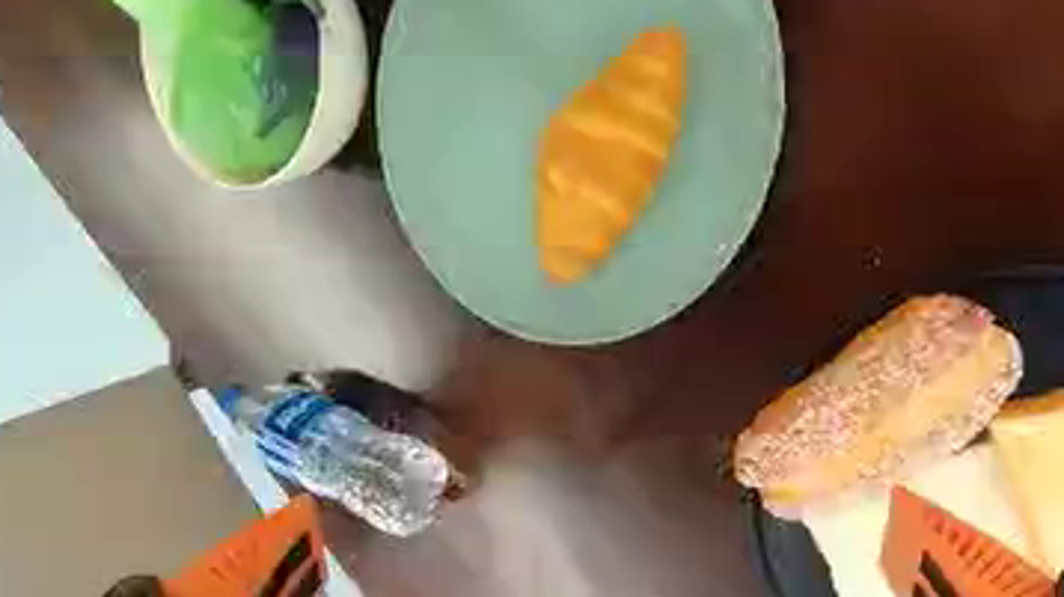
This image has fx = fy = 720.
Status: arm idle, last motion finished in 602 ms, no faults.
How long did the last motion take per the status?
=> The last motion took 602 ms.
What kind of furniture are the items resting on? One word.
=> Table
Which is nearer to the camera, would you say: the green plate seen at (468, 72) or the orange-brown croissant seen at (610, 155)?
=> the orange-brown croissant
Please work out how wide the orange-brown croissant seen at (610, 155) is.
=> 6.6 cm
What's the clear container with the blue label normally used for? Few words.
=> Holding drinking water
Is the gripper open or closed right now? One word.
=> Open
